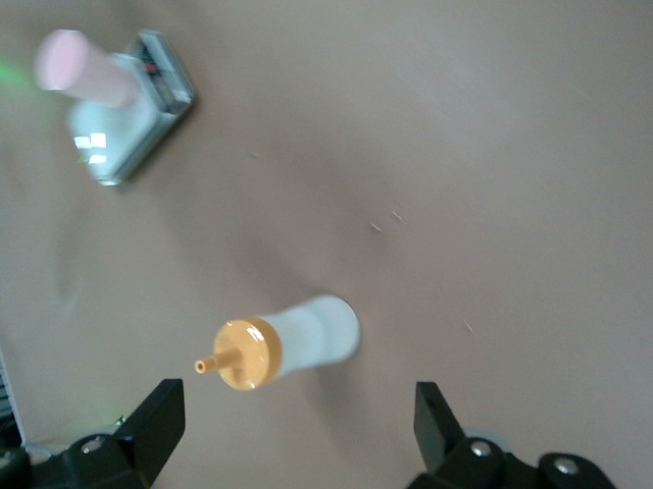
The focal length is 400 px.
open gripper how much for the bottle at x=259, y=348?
About 4.6 centimetres
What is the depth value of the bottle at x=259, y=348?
About 27.5 centimetres
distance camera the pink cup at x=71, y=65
About 48.5 centimetres
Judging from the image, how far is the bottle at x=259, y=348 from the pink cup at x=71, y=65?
About 45.3 centimetres
